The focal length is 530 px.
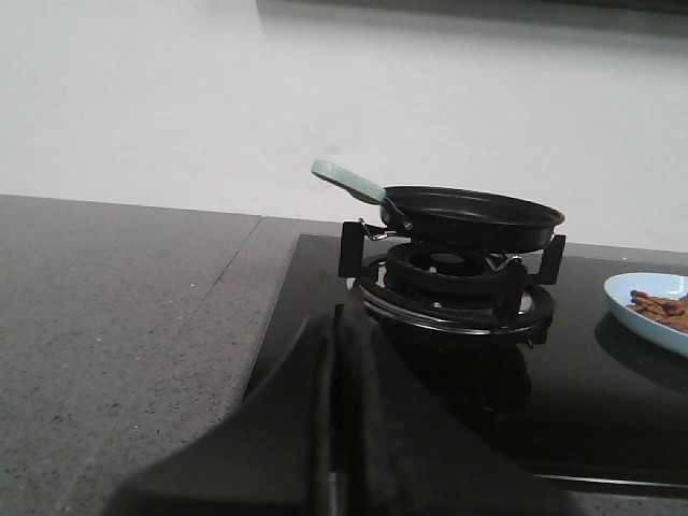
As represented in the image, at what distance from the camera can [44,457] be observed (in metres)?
0.247

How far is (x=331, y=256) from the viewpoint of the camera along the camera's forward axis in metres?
0.579

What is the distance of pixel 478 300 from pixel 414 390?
0.358 meters

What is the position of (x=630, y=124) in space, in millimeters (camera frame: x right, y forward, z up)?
(383, 714, 148)

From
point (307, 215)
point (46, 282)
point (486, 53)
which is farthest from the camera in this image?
point (307, 215)

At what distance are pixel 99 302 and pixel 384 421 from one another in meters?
0.399

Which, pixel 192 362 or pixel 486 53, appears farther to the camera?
pixel 486 53

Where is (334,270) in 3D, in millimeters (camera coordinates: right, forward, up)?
(-10, 535, -37)

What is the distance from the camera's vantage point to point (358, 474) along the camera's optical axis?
0.076m

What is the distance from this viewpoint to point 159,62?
2.268 feet

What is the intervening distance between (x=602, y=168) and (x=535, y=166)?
91 mm

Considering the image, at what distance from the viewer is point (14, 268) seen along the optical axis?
0.479m

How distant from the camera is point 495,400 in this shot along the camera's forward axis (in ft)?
1.046

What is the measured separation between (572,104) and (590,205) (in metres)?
0.144

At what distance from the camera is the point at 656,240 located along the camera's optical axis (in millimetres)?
760

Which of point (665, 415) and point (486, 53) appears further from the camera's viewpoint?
point (486, 53)

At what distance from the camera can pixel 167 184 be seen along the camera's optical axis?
2.419 feet

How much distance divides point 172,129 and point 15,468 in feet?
1.784

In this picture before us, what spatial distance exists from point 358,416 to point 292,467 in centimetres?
2.9

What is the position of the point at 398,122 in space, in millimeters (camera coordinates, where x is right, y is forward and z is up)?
(72, 713, 152)

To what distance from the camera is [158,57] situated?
0.690m

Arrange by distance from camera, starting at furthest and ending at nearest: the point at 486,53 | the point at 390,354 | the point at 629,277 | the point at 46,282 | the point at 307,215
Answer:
the point at 307,215, the point at 486,53, the point at 629,277, the point at 46,282, the point at 390,354

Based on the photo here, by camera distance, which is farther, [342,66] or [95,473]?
[342,66]
